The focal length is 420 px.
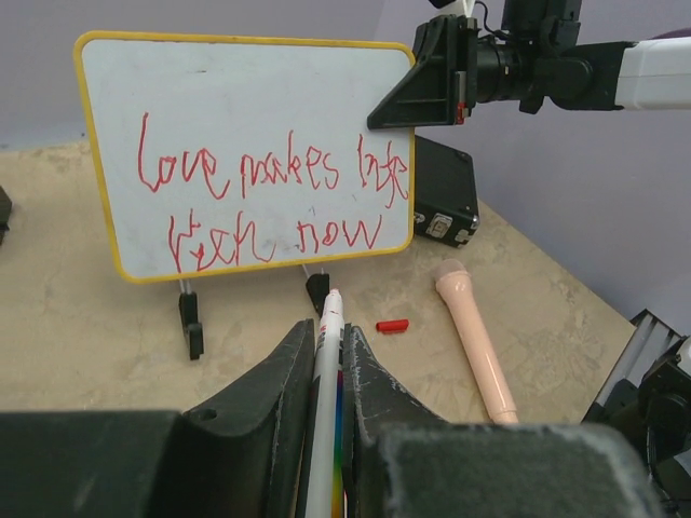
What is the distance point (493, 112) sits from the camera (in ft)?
2.494

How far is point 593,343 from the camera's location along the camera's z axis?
0.620 metres

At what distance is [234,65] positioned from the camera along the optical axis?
1.190 feet

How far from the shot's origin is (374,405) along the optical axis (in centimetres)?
8.0

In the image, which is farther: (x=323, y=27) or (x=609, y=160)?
(x=323, y=27)

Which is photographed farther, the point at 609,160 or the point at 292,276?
the point at 609,160

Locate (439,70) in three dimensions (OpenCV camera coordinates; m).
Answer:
(0.086, -0.187, 0.409)

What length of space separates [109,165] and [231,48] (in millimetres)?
144

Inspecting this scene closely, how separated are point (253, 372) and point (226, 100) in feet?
1.089

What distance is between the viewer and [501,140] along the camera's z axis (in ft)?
2.523

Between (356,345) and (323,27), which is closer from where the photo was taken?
(356,345)

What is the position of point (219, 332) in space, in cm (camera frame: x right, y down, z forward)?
(-14.2, 7.5, 44.9)

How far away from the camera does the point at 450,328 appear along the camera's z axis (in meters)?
0.555

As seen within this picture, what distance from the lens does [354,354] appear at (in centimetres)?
11.0

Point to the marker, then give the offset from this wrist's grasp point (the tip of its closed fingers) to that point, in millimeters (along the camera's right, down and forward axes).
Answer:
[325, 389], offset (1, 10, -35)

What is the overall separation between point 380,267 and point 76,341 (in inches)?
14.43

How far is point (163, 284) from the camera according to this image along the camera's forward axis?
18.40 inches

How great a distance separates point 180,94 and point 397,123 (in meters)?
0.200
